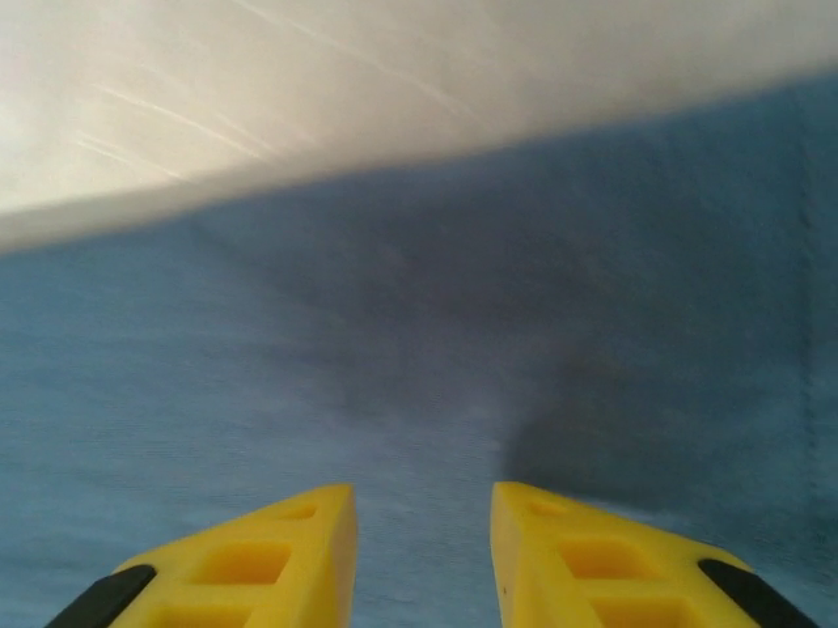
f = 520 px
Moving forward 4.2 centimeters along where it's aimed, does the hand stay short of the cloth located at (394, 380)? No.
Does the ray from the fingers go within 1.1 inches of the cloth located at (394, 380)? Yes.
